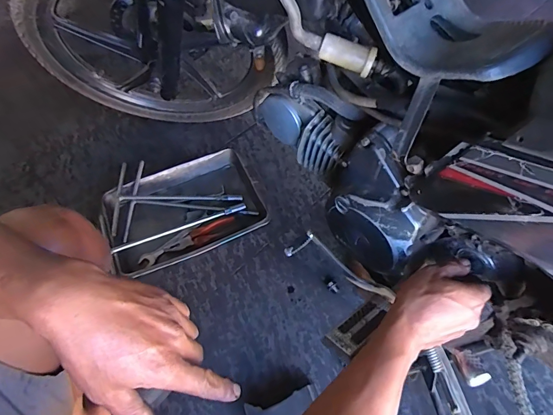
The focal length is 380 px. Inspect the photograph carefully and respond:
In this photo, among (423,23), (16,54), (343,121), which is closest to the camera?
(423,23)

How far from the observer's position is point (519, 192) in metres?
0.301

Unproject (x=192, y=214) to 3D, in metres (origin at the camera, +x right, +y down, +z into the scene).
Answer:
(-0.191, 0.017, 0.870)

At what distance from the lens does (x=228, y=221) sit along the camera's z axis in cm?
84.7

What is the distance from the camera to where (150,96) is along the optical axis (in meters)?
0.959

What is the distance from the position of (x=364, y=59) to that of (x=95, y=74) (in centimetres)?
71.3

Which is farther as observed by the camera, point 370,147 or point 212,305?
point 212,305

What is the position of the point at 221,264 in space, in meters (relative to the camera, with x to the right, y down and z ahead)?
(-0.117, 0.121, 0.809)

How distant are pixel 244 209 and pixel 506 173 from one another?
0.607m

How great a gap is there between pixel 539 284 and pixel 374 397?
24.4 centimetres

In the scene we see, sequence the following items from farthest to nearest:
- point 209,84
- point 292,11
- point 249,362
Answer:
point 209,84
point 249,362
point 292,11

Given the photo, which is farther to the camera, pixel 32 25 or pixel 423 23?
pixel 32 25

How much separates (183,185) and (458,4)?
27.42 inches

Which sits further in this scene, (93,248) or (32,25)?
(32,25)

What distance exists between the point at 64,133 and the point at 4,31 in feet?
1.981

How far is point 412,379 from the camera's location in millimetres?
669

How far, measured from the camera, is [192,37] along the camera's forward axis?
0.777m

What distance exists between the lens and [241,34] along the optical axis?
0.481m

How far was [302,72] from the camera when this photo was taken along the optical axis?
531mm

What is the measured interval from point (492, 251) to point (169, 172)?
0.700 metres

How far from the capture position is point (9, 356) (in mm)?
375

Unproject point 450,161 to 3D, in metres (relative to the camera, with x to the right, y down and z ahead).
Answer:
(0.160, -0.043, 0.349)

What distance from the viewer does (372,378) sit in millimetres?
338
